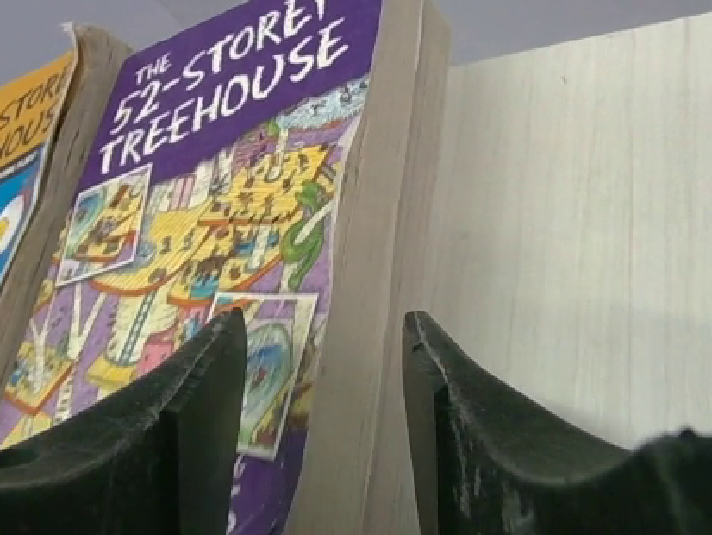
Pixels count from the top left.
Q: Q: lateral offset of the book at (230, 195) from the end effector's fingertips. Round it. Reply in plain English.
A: 3 centimeters left, approximately.
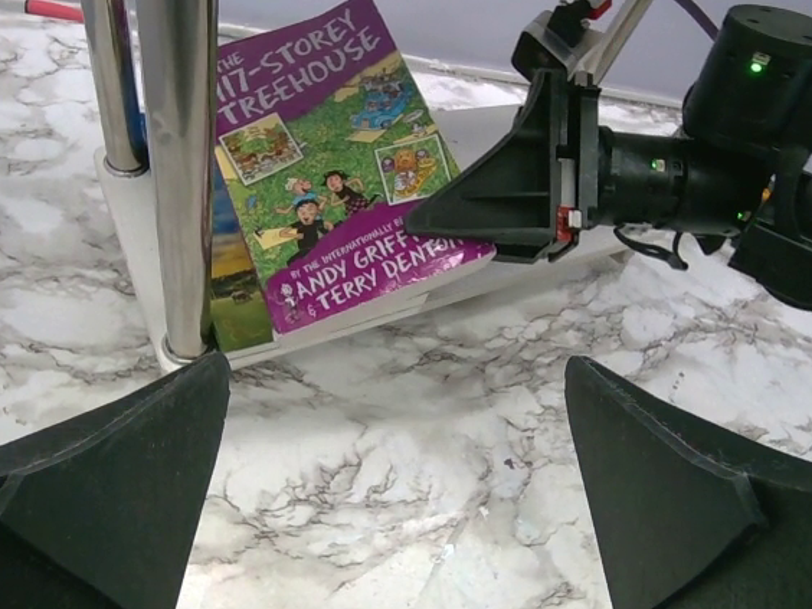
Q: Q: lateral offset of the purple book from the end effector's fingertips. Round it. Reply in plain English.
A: 5 centimeters left, approximately.
